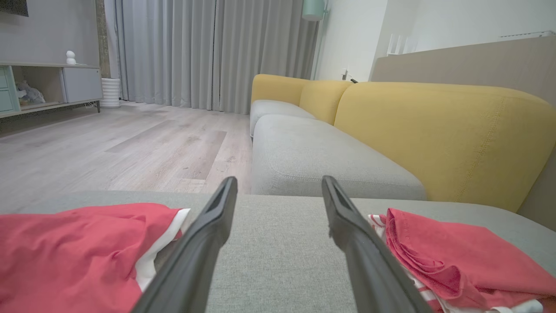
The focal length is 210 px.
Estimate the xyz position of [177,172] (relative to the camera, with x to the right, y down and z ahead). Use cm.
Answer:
(-59.5, 3.9, 125.0)

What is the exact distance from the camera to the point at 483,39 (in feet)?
3.603

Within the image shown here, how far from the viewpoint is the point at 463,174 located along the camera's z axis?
64.4 centimetres

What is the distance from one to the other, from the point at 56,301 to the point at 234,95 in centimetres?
354.8

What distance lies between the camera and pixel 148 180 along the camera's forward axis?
111.9cm

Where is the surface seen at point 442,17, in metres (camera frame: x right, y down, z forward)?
(1.122, -1.011, 1.380)

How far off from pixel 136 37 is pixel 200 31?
925 mm

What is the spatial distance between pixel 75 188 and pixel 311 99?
1.993 m

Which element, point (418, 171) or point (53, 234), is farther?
point (418, 171)

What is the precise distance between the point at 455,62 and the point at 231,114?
287.3 cm

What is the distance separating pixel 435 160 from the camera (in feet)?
2.395

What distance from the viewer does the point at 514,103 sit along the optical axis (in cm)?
56.5

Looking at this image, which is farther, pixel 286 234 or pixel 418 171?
pixel 418 171

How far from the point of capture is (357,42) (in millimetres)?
1990

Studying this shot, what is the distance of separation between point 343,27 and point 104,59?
9.271 feet

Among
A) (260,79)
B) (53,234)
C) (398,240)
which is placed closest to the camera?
(53,234)

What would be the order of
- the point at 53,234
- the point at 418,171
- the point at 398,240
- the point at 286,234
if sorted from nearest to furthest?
the point at 53,234 → the point at 398,240 → the point at 286,234 → the point at 418,171

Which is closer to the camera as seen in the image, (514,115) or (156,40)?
(514,115)

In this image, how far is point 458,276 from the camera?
0.639 feet

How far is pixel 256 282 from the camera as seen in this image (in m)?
0.220

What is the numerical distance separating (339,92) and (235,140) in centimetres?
101.2

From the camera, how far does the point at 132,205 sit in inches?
10.65

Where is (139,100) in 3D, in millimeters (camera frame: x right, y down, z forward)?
(-2151, -1016, 3258)
